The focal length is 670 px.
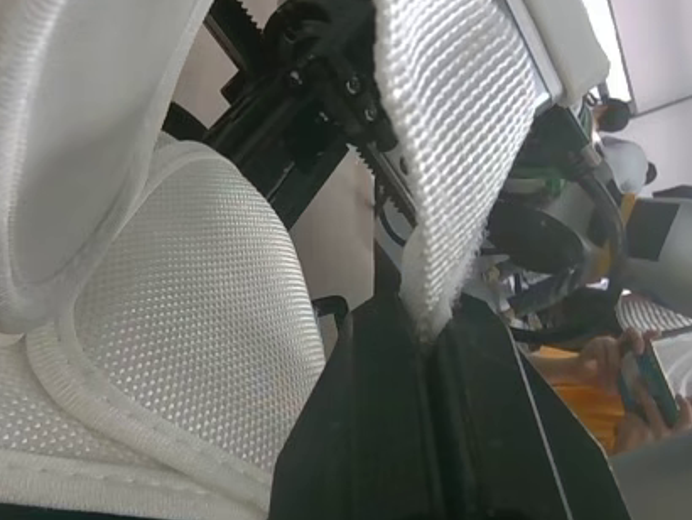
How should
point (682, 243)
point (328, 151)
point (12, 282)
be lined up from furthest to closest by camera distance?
point (682, 243)
point (328, 151)
point (12, 282)

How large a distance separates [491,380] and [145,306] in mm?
67

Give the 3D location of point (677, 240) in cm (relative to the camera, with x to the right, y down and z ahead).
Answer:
(19.7, -1.2, 38.9)

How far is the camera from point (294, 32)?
0.626ft

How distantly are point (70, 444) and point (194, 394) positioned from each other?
0.071 ft

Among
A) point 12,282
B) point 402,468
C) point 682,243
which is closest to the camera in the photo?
point 402,468

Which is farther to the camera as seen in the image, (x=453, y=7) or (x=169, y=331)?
(x=169, y=331)

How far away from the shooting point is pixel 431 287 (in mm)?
77

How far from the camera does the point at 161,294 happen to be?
11.8 centimetres

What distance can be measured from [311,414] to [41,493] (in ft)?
0.154

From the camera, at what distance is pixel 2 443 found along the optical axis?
0.088 m

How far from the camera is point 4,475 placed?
0.087 m

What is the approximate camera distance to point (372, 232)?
0.430m

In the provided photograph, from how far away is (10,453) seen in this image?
0.088 m

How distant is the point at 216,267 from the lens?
133 millimetres

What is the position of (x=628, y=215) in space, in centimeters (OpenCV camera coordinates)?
(17.4, -2.7, 40.5)

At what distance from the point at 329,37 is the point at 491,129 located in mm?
115

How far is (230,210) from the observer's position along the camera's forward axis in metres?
0.146

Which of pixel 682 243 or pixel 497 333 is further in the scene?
pixel 682 243

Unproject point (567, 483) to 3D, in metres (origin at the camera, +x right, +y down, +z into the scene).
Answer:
(0.020, 0.020, 0.059)

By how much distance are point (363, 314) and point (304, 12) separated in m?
0.136

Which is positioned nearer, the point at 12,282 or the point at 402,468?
the point at 402,468

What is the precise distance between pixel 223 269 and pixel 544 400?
8.2 cm
